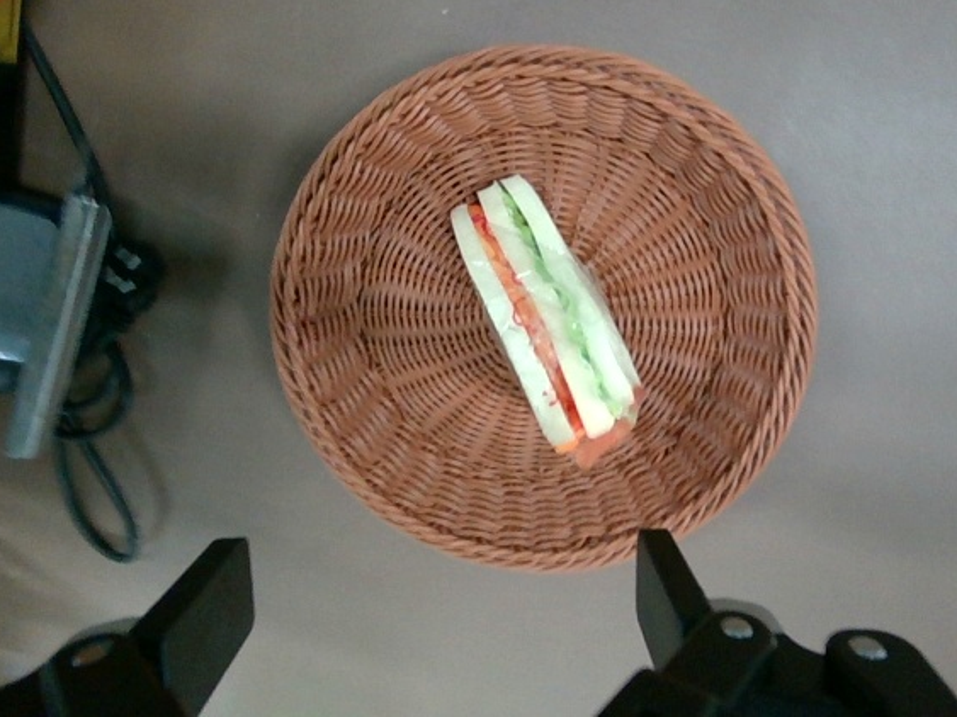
The sandwich is the destination. Which way should the basket at pixel x=374, y=412 be pushed: left or right? right
Is the basket at pixel x=374, y=412 narrow enough to fit between gripper fingers opened all the way to 0.2 m? nope
